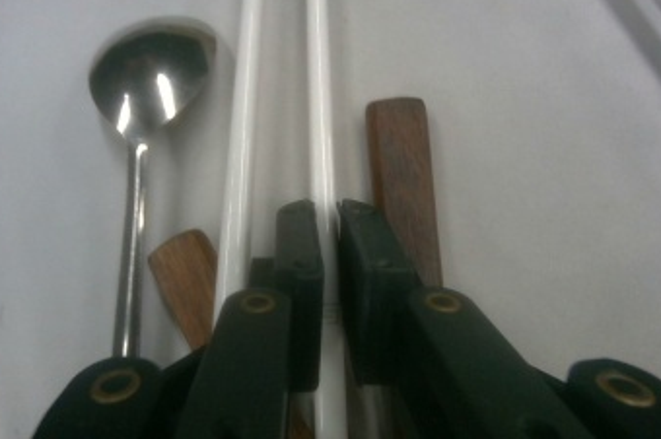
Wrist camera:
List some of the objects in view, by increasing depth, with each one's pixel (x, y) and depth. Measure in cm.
- brown wooden handle utensil: [183, 267]; 10.4 cm
- brown wooden handle utensil: [397, 129]; 11.2 cm
- metal spoon: [142, 84]; 11.7 cm

